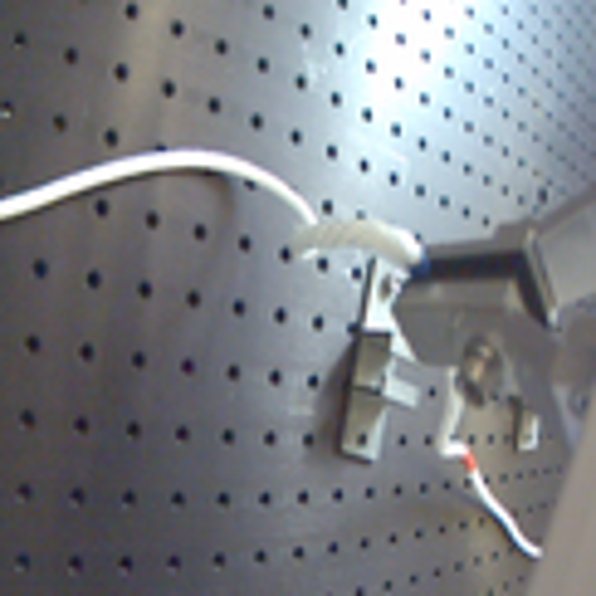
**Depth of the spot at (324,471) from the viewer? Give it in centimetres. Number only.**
28.5

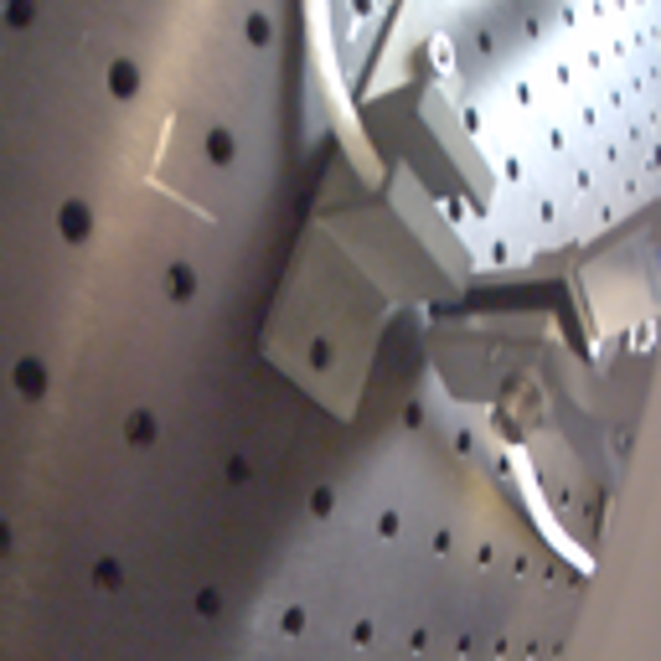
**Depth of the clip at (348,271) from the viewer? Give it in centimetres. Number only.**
13.3

